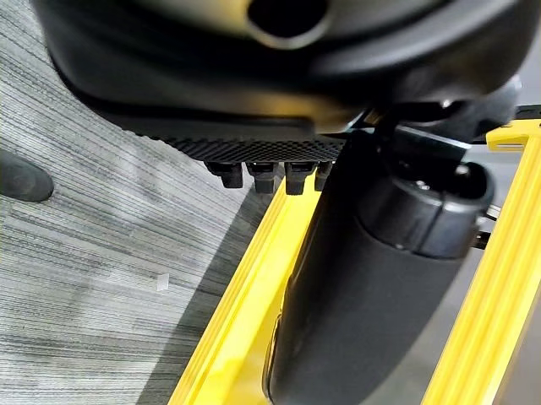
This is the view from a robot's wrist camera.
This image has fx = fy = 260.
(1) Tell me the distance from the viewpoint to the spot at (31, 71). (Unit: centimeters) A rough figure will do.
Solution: about 41 centimeters
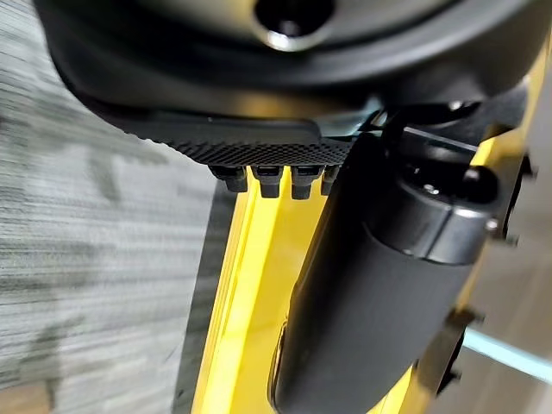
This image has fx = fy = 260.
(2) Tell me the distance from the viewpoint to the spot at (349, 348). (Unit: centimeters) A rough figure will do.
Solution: about 6 centimeters
